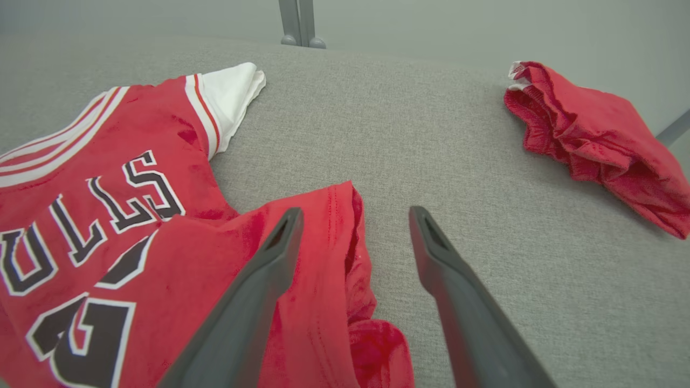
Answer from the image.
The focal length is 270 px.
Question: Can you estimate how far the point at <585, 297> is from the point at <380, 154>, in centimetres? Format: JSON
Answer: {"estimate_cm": 18.8}

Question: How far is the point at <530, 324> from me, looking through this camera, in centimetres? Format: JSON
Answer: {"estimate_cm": 17.4}

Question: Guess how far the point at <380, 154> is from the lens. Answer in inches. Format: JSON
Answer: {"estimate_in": 9.6}

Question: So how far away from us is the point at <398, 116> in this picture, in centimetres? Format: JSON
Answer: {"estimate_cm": 27.7}

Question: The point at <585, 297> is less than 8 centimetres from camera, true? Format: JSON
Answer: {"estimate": false}

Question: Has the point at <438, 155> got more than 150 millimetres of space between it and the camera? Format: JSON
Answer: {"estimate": true}

